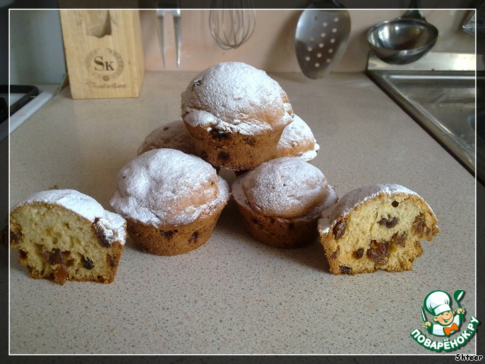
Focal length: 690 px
[INFO] the wooden knife block @ (103, 53) grasp width: 9.4 centimetres
[INFO] the wooden knife block @ (103, 53) distance from lens: 82.8 centimetres
